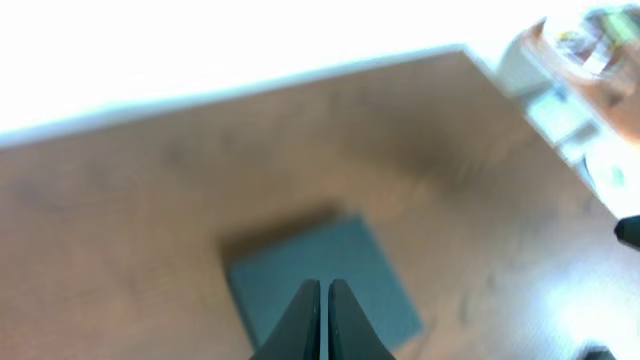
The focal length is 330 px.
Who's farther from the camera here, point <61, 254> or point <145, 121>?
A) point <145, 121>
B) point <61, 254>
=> A)
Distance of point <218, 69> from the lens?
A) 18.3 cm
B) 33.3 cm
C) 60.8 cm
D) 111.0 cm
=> C)
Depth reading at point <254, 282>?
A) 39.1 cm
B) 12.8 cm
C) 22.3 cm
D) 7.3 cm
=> A)
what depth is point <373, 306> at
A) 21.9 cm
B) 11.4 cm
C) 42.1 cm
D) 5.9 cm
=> C)
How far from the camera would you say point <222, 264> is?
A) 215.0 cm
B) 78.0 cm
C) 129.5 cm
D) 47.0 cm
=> D)
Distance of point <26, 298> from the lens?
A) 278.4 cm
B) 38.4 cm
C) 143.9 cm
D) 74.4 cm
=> B)
